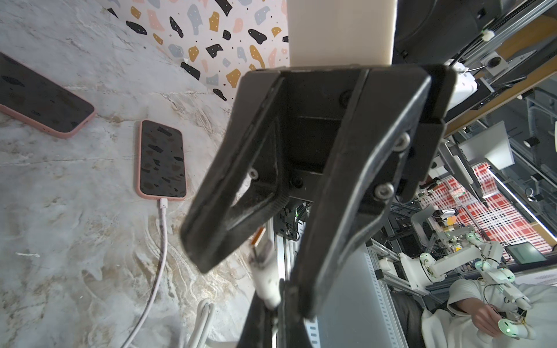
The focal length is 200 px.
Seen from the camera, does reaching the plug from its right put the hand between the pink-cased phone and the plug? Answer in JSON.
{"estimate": "no"}
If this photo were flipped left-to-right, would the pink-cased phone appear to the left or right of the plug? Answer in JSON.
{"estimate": "right"}
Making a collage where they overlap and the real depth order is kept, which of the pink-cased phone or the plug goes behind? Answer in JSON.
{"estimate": "the pink-cased phone"}
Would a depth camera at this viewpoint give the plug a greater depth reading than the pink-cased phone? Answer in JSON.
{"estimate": "no"}
